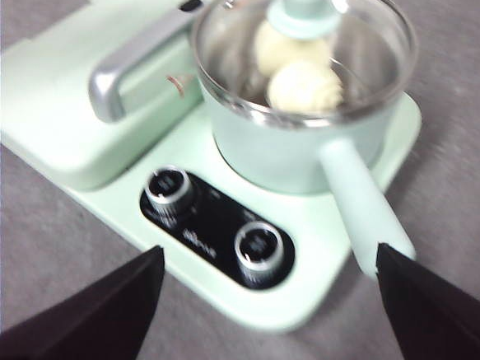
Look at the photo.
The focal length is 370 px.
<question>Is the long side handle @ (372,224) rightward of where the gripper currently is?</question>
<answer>yes</answer>
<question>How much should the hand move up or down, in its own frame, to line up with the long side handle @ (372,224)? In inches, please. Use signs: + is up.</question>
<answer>-1.3</answer>
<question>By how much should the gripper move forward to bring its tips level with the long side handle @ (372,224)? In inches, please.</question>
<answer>3.1</answer>
